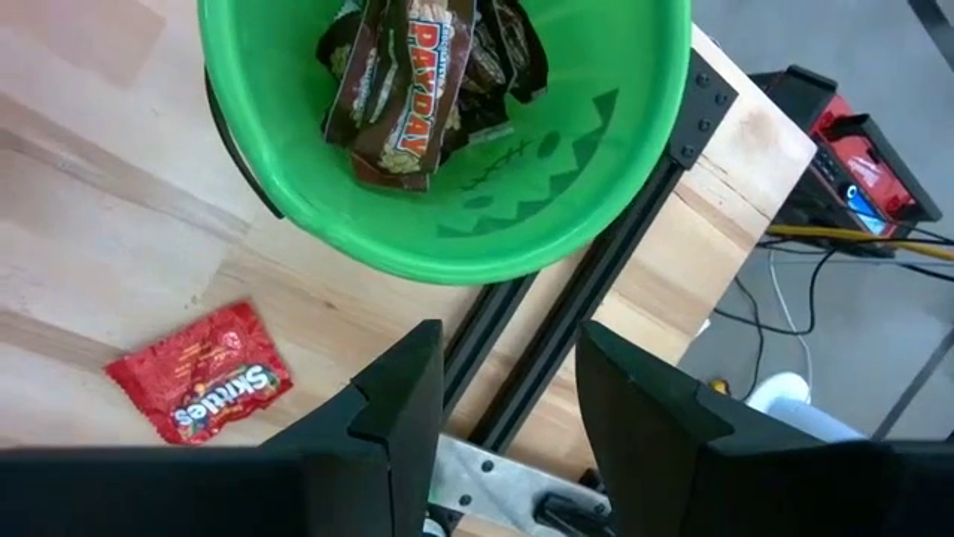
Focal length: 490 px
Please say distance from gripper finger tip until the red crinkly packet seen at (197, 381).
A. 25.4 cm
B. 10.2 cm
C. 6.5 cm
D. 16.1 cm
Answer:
A
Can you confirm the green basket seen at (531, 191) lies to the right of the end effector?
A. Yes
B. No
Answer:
A
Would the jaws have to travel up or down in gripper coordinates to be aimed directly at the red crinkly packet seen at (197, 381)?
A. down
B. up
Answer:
A
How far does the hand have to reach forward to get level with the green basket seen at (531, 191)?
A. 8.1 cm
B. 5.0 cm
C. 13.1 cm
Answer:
C
